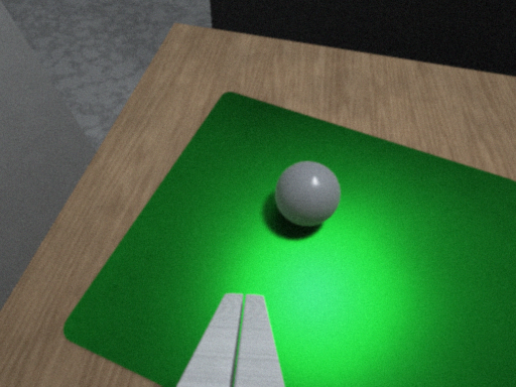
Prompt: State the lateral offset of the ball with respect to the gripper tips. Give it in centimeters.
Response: right 4.1 cm

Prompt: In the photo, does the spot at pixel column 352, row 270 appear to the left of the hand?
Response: no

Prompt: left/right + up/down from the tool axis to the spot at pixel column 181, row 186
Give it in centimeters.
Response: left 7.5 cm, then up 0.2 cm

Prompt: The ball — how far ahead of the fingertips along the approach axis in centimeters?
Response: ~11.8 cm

